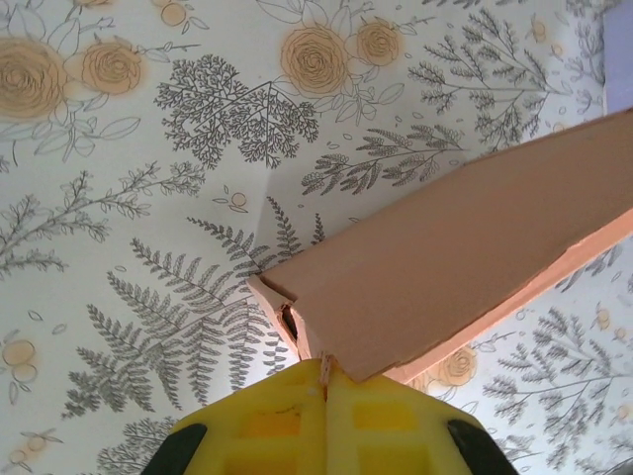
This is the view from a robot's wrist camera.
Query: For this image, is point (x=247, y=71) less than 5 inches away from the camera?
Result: no
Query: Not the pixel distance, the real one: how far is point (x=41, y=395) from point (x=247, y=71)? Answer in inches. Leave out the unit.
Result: 7.5
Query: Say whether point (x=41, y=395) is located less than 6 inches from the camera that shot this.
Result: no
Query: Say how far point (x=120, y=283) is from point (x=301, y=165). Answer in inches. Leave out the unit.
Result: 4.4
